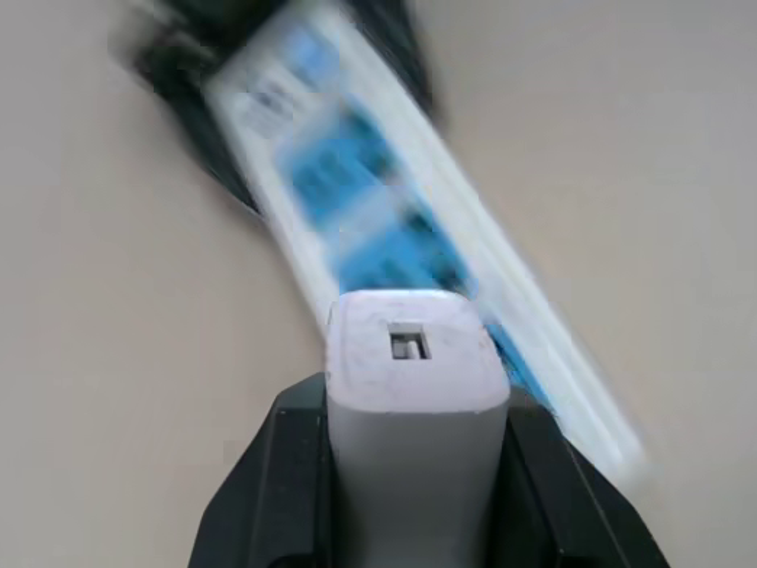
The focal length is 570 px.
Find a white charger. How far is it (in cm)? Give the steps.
Pixel: (418, 387)
Edge pixels: (337, 477), (493, 477)
Size in the image = 493 − 337 = 156 px
True size ≈ 2.0 cm
Depth = focal length × true size / size in the image = 570 × 2.0 / 156 = 7.3 cm
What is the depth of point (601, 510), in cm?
6.5
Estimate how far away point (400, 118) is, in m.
0.178
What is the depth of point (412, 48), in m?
0.189
